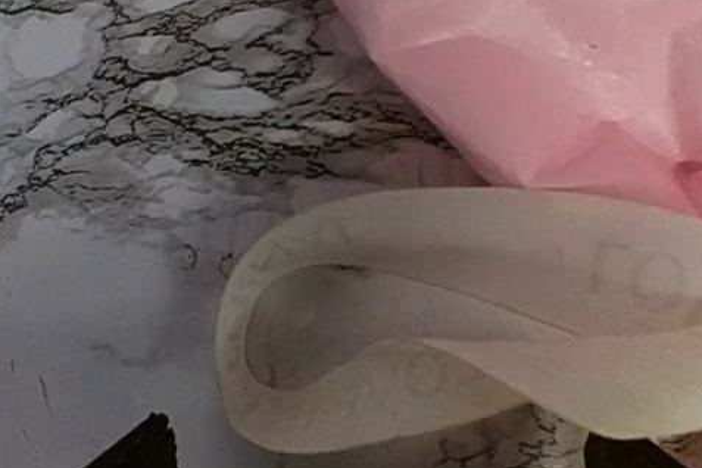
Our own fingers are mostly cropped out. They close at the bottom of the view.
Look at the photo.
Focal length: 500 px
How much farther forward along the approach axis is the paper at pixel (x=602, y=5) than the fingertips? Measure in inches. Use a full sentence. Ignoring sideways offset, the paper at pixel (x=602, y=5) is ahead of the fingertips along the tool axis by 1.1 in.
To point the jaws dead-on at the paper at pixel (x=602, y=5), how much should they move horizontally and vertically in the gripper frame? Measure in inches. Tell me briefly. You'd move 1.7 in to the right and 3.3 in up.
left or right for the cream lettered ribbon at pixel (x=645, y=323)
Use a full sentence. The cream lettered ribbon at pixel (x=645, y=323) lies to the gripper's right.
